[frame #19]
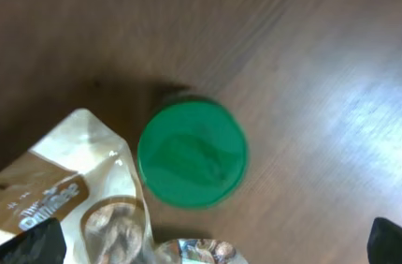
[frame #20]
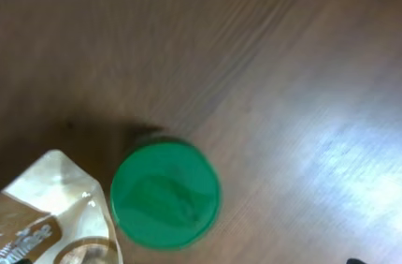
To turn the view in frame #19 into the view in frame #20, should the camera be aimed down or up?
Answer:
up
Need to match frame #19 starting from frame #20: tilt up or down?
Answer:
down
